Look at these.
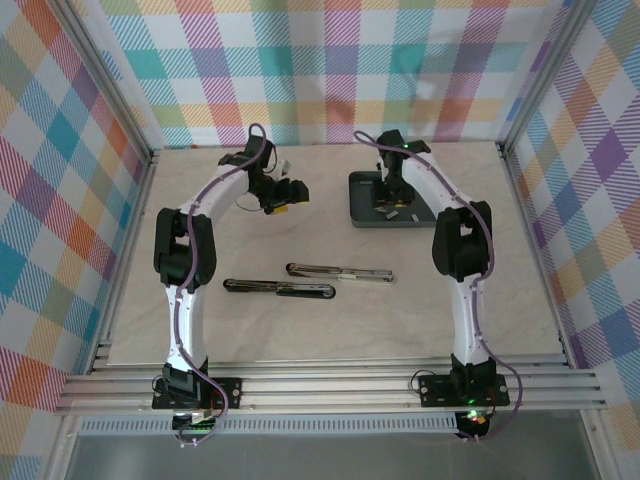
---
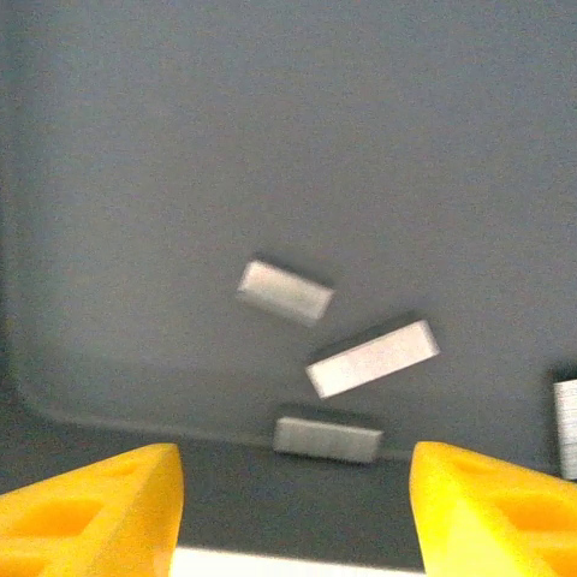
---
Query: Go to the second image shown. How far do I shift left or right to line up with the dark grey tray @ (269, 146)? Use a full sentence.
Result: Measured left/right from the fingertips, the dark grey tray @ (269, 146) sits 0.7 cm to the left.
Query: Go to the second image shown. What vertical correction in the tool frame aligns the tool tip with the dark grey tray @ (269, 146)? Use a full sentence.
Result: In the gripper frame, the vertical correction needed to align with the dark grey tray @ (269, 146) is 5.0 cm up.
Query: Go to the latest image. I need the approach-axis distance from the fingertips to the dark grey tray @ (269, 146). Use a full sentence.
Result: Measured along the approach axis, the fingertips are short of the dark grey tray @ (269, 146) by 6.9 cm.
